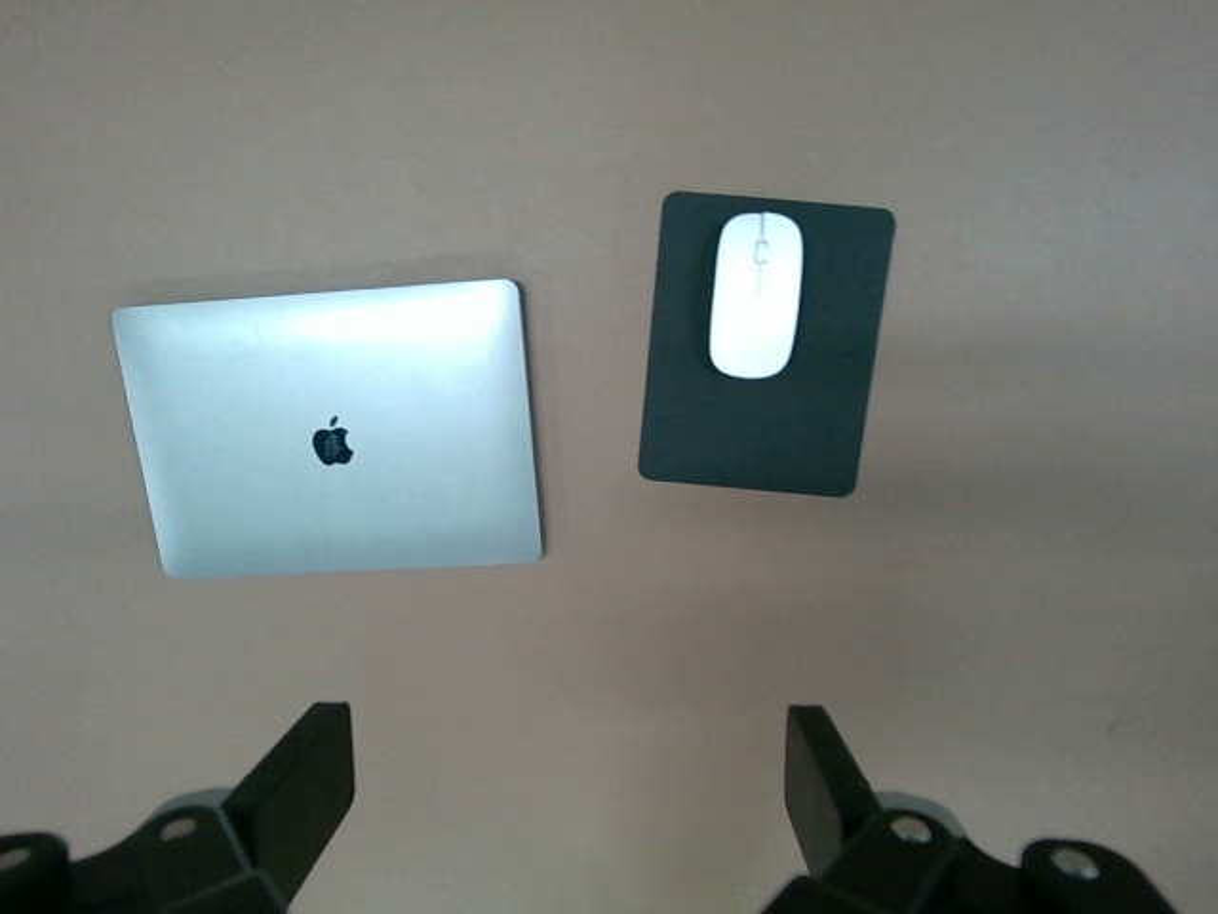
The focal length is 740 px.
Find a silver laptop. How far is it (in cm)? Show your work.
Location: (328, 429)
Edge pixels: (137, 448), (530, 419)
Size in pixels = sqrt((530 - 137)^2 + (448 - 419)^2) = 394 px
Real size: about 30.9 cm
Distance = focal length * real size / size in pixels = 740 * 30.9 / 394 = 58.0 cm
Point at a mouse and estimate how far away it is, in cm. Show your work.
Location: (758, 258)
Edge pixels: (749, 377), (764, 212)
Size in pixels = sqrt((764 - 749)^2 + (377 - 212)^2) = 166 px
Real size: about 11.3 cm
Distance = focal length * real size / size in pixels = 740 * 11.3 / 166 = 50.4 cm
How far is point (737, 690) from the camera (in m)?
0.60
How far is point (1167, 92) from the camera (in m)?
0.49
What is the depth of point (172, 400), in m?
0.56
